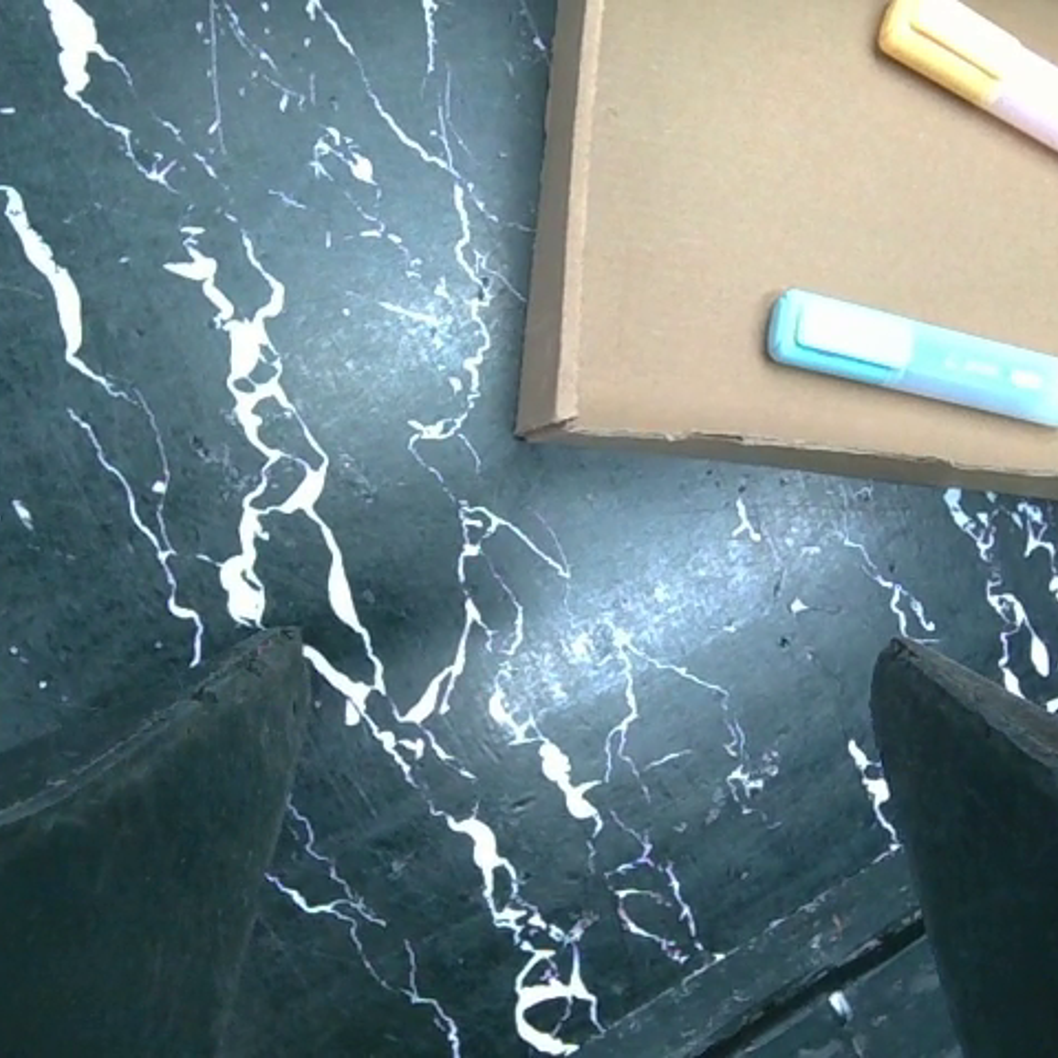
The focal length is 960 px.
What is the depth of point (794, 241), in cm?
31.8
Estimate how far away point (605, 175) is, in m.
0.302
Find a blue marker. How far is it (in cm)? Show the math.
Location: (926, 358)
Endpoints: (919, 395), (936, 327)
Size in the image = sqrt((936 - 919)**2 + (395 - 327)**2) = 70 px
Physical size ~ 2.3 cm
Distance = focal length * physical size / size in the image = 960 * 2.3 / 70 = 31.5 cm
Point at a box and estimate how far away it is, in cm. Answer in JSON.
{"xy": [677, 199], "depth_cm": 30.8}
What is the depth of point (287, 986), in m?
0.292
